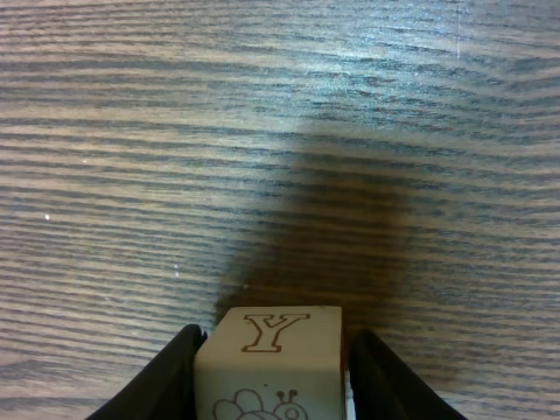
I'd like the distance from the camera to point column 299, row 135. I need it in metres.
0.098m

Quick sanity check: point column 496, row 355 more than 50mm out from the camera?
yes

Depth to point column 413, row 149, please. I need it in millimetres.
94mm

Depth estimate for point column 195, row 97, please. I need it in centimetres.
10.1cm

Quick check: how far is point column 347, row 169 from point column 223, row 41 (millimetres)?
46mm

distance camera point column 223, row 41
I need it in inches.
3.9in

